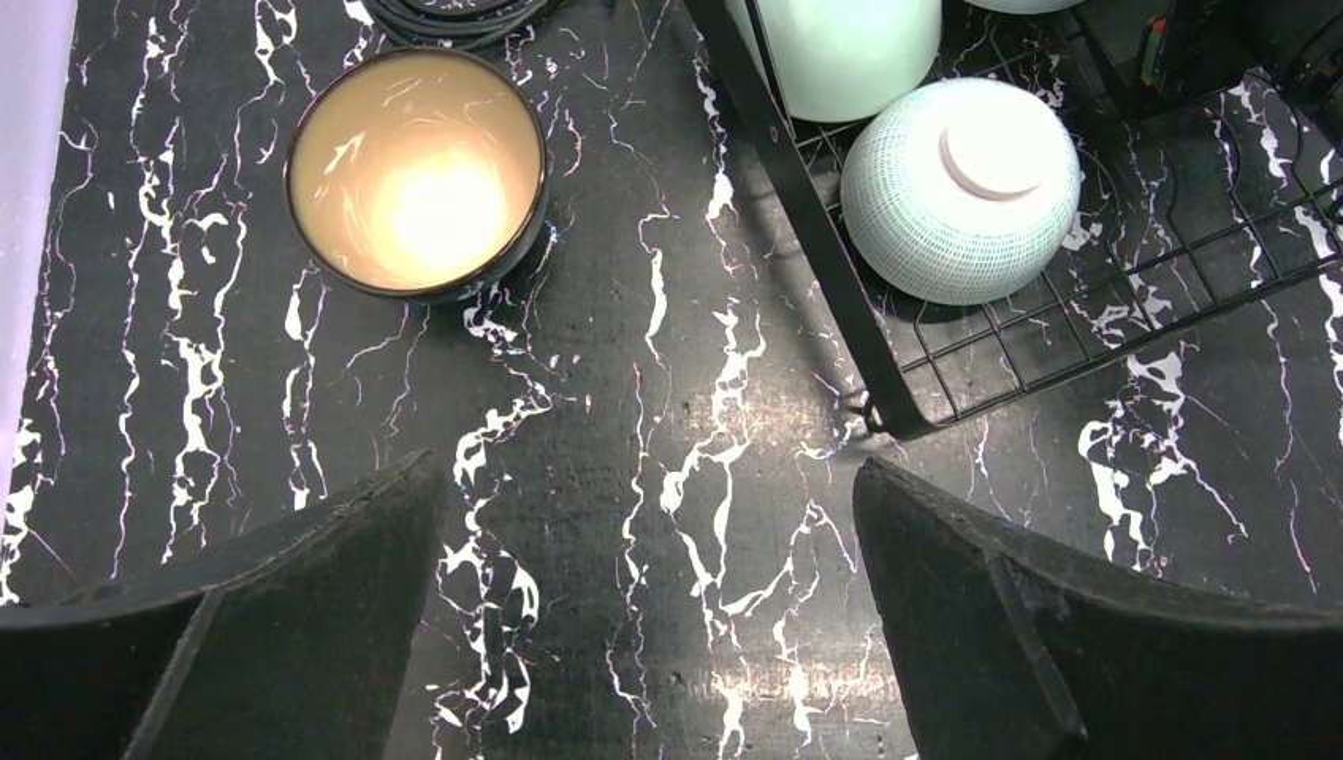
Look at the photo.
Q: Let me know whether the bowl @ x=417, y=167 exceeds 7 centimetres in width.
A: yes
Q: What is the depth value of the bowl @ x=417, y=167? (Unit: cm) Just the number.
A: 31.3
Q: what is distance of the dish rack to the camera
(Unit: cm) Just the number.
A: 36.0
